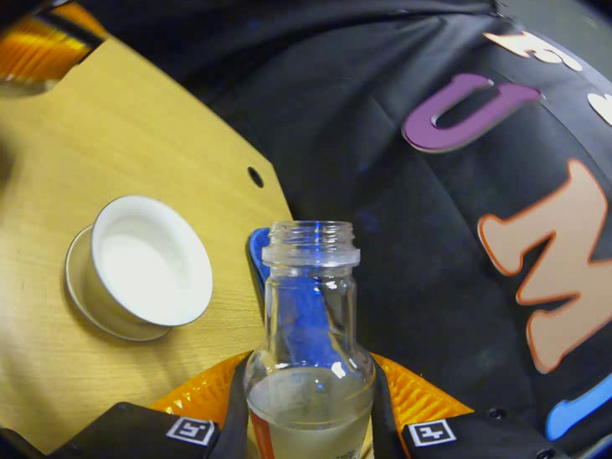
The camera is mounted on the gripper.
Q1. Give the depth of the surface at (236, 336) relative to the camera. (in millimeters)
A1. ~285 mm

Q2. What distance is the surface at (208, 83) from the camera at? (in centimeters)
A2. ~68.0 cm

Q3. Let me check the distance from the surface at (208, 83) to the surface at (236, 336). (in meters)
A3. ~0.887 m

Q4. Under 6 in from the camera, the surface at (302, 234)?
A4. yes

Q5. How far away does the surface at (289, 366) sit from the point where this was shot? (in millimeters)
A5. ~88 mm

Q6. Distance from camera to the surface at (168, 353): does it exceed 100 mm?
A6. yes

